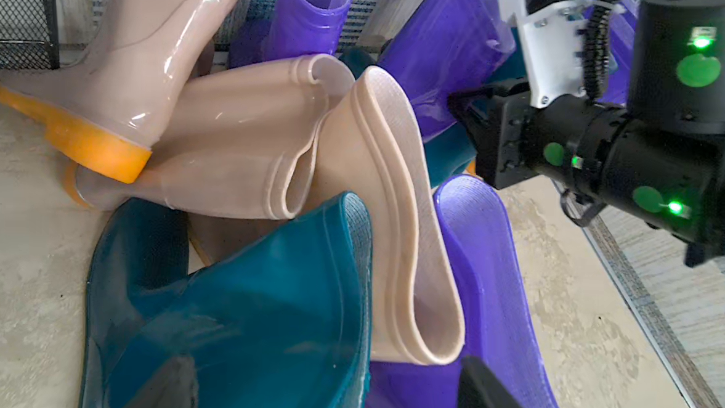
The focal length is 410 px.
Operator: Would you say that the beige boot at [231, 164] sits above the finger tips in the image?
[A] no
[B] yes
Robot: B
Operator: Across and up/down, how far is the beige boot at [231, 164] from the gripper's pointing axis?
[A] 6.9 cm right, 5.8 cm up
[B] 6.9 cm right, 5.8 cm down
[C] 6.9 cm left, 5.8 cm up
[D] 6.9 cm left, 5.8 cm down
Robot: D
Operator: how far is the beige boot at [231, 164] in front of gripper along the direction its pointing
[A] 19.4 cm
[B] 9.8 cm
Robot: A
